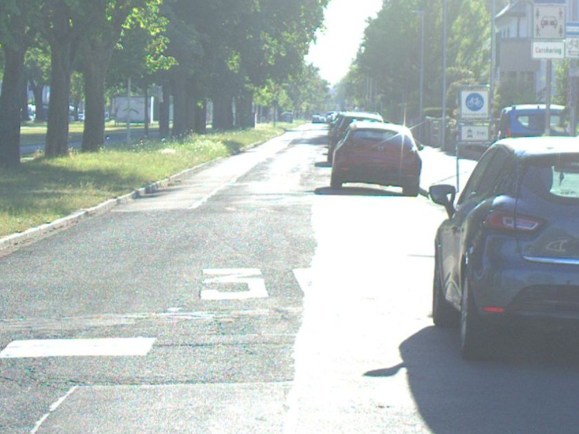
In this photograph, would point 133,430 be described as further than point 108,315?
No

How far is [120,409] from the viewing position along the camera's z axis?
44.2 feet

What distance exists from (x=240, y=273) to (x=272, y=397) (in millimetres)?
11744

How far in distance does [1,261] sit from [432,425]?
14.5m

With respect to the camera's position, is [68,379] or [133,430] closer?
[133,430]

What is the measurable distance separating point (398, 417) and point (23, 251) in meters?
16.2

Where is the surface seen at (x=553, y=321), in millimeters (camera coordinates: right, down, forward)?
(1614, 632, 14727)

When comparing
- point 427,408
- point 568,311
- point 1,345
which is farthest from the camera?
point 1,345

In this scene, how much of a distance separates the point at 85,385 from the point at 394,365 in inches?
89.4

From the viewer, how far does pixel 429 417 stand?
13142 millimetres

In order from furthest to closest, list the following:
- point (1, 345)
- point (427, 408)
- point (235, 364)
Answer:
point (1, 345) → point (235, 364) → point (427, 408)

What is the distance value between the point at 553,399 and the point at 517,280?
0.91m

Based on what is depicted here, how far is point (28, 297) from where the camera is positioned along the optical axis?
22.8 m

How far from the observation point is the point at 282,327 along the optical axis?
18988mm

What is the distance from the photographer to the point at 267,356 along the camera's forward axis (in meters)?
16.4

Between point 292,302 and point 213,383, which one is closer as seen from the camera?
point 213,383

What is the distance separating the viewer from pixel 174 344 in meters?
17.6

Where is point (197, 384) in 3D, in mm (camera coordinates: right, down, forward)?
(-571, 1032, 14738)

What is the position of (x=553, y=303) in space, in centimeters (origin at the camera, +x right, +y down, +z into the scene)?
(161, 53, 1464)

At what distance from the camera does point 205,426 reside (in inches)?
495

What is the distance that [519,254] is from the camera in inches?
585

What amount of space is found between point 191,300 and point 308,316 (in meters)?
2.31

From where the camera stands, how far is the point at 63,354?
16.8 meters
